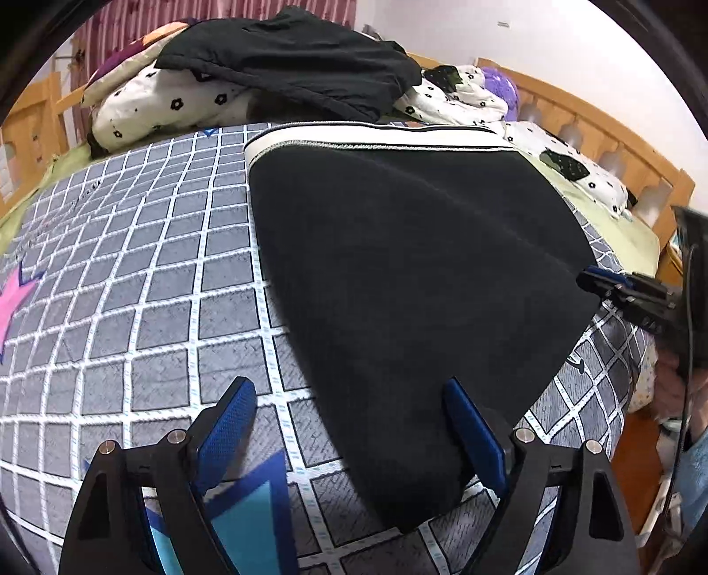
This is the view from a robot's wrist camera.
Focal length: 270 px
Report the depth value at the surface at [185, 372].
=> Depth: 120 millimetres.
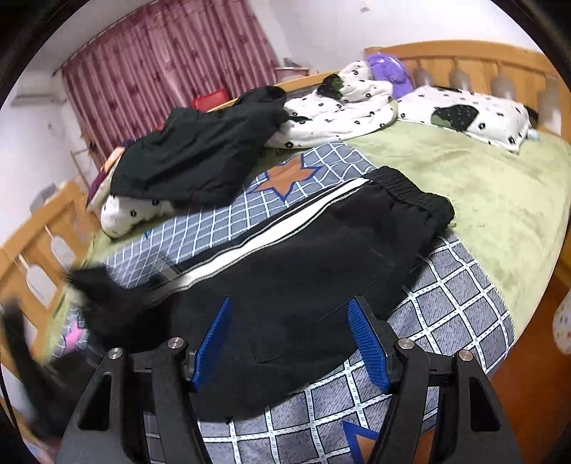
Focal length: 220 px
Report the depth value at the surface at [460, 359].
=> Depth: 56 millimetres.
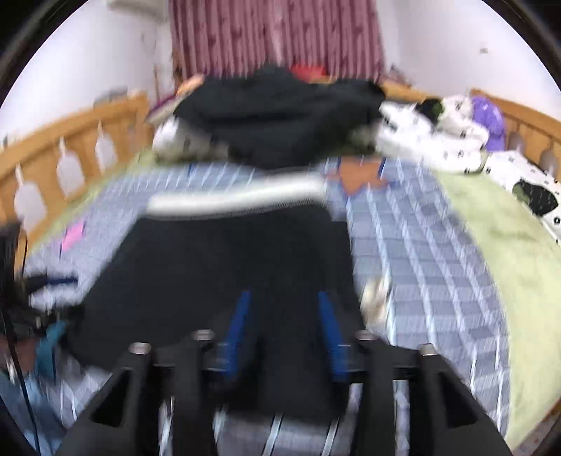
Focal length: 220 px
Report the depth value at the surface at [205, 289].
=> Depth: 184 millimetres.
